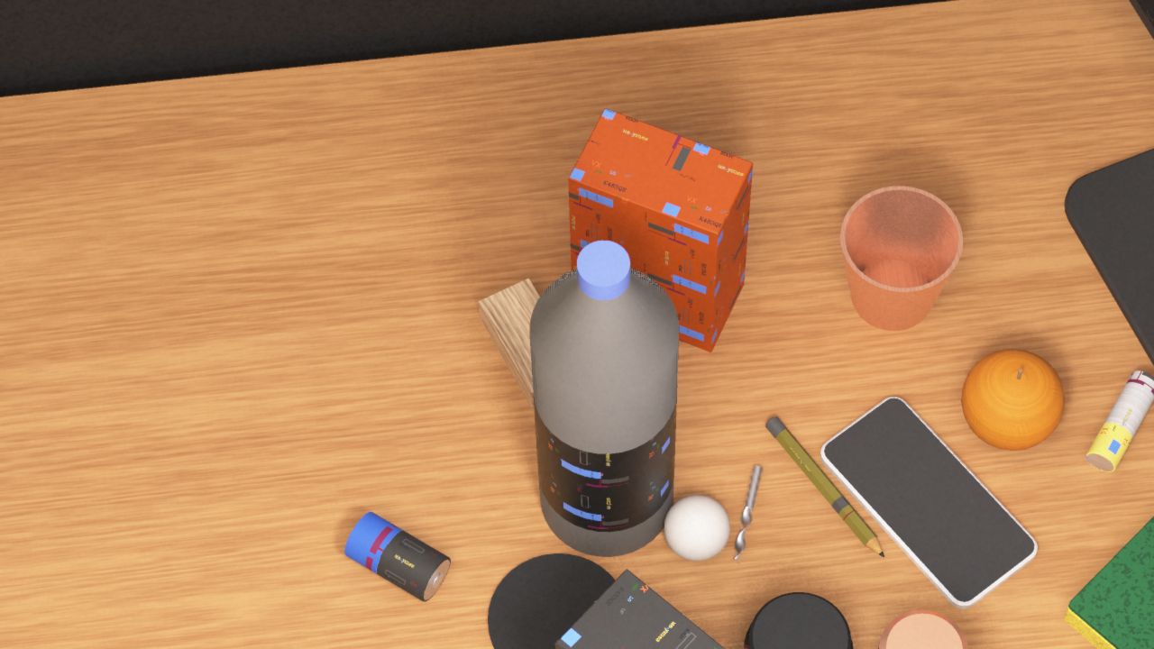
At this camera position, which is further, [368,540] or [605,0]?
[605,0]

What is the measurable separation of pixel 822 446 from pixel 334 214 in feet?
1.242

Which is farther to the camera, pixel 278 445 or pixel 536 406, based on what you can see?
pixel 278 445

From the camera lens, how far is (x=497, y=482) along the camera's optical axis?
1.897m

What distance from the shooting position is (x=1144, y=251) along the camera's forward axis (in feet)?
6.433

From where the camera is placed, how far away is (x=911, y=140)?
2.018 meters

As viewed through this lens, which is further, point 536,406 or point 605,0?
point 605,0

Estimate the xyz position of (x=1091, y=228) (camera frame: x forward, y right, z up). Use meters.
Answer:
(1.970, 0.353, 0.066)

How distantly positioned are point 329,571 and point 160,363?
195 mm

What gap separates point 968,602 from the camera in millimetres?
1843

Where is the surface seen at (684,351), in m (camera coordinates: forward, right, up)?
(1.941, 0.073, -0.018)

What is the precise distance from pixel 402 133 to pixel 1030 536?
52.4 centimetres

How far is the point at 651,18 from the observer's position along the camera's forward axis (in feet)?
6.830

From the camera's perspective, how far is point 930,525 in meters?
1.869

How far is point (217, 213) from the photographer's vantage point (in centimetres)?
199.8

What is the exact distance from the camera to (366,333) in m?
1.952

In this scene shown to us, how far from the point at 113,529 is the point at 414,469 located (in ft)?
0.660
